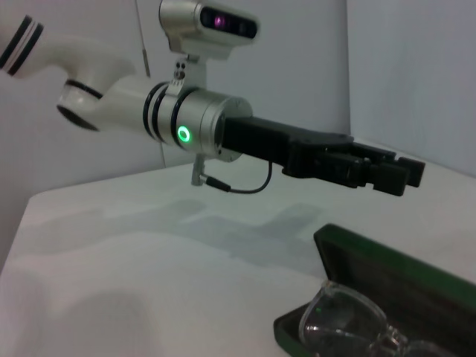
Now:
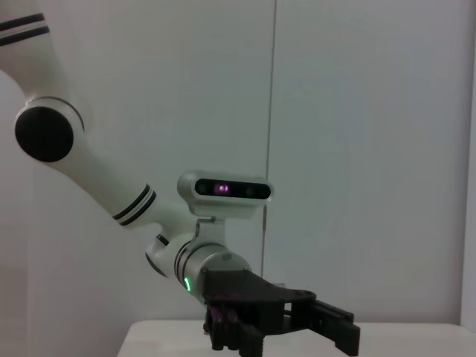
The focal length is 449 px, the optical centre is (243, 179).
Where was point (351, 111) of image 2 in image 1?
out of view
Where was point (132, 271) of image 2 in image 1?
[13, 145]
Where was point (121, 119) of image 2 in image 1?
out of view
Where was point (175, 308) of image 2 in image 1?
[72, 174]
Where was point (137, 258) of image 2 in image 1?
[13, 131]
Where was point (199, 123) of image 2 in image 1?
out of view
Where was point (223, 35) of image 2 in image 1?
out of view
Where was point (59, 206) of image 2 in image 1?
out of view
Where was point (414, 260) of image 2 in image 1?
[303, 82]
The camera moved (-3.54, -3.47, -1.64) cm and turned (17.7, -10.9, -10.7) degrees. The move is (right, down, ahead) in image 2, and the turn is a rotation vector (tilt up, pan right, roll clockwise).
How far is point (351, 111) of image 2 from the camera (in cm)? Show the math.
Match in image 1: out of view, so can't triangulate
Depth: about 79.8 cm
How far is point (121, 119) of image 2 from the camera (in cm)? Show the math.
Match in image 1: out of view, so can't triangulate
Depth: about 73.5 cm
